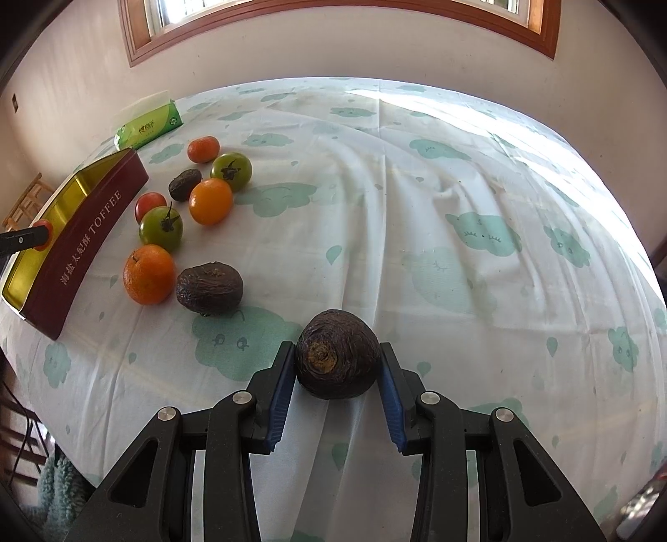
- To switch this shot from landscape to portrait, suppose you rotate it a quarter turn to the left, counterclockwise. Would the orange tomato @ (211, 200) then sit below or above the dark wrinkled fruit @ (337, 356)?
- Below.
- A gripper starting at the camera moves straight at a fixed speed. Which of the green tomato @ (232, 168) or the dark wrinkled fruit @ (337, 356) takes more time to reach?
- The green tomato.
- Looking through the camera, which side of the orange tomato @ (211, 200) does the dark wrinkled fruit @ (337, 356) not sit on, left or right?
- Left.
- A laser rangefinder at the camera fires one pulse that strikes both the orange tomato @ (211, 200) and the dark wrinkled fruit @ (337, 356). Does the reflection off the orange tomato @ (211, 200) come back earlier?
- No.
